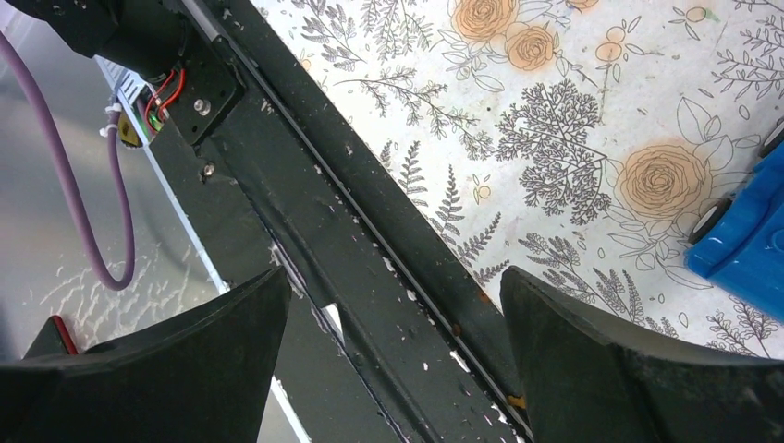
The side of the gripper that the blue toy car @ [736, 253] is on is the right.
